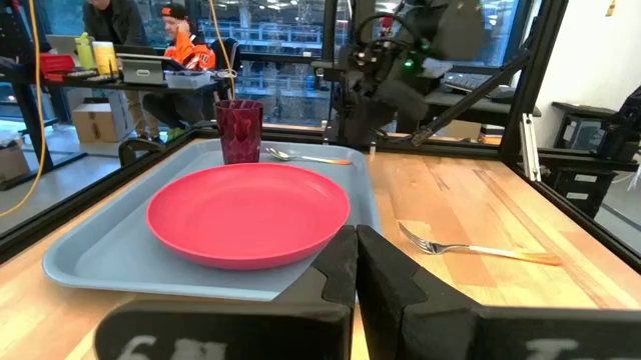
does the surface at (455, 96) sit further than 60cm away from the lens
yes

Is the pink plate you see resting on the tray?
Yes, the pink plate is resting on the tray.

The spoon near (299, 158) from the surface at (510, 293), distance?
approx. 45.5cm

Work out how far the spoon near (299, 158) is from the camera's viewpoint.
approx. 68.9cm

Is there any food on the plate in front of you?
No, the plate is empty.

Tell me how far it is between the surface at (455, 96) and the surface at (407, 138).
approx. 48.9cm

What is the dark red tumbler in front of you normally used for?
Holding drinks.

